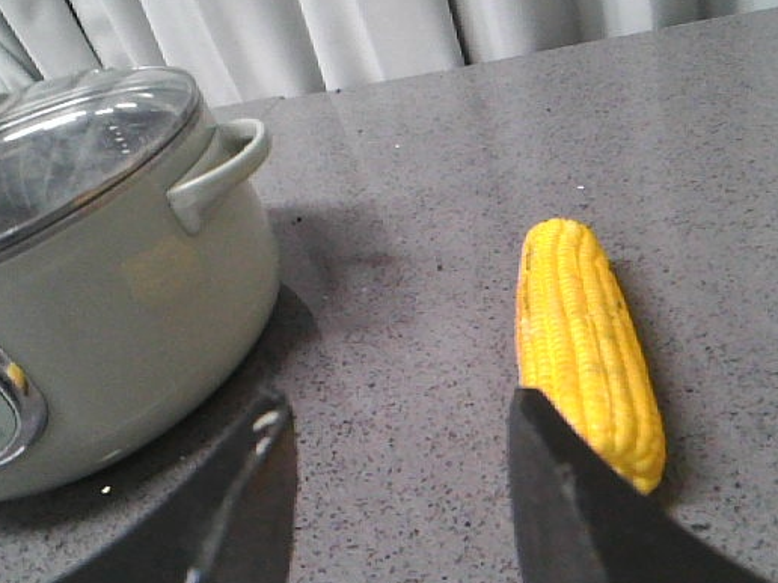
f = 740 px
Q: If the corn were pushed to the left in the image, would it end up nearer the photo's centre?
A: yes
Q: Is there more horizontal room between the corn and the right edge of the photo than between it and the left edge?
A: no
